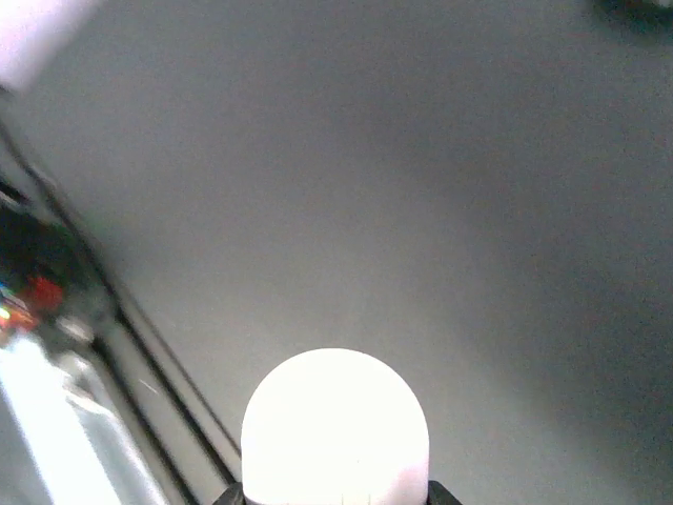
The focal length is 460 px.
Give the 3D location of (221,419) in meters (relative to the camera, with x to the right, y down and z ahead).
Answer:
(-0.074, 0.107, 0.289)

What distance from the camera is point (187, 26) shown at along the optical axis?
1.359 feet

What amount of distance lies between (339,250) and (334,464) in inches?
8.66

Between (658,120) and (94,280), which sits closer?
(658,120)

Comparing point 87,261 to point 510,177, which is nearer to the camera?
point 510,177

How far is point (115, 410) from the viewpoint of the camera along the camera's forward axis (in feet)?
1.031

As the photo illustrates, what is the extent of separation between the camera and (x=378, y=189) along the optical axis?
30.1cm

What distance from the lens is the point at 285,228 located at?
12.43 inches

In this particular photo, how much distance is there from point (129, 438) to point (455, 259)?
0.246 metres

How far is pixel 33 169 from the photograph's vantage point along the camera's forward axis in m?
0.428

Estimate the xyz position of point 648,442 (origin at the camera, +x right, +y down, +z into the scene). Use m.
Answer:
(0.147, 0.089, 0.215)

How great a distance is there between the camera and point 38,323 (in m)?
0.351

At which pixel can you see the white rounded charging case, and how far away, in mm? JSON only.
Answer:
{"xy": [334, 426], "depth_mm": 83}

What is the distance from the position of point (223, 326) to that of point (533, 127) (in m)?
0.236

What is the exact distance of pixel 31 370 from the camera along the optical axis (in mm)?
350

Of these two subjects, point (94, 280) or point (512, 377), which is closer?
point (512, 377)

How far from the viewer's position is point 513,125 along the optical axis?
0.931 feet

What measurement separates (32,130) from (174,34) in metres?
0.177
